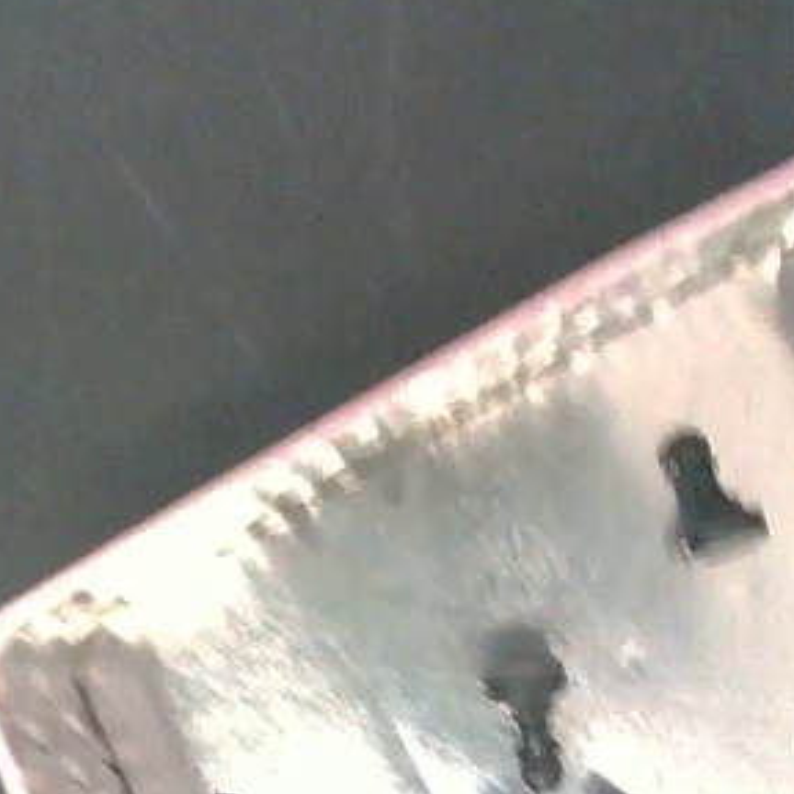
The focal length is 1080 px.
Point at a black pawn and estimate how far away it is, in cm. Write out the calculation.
Pixel: (712, 530)
Edges: (673, 435), (731, 551)
Size in the image = sqrt((731 - 673)^2 + (551 - 435)^2) = 130 px
Actual size: about 2.5 cm
Distance from the camera = focal length * actual size / size in the image = 1080 * 2.5 / 130 = 20.8 cm
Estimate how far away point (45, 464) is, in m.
0.228
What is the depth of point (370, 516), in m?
0.214
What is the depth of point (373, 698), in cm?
21.0
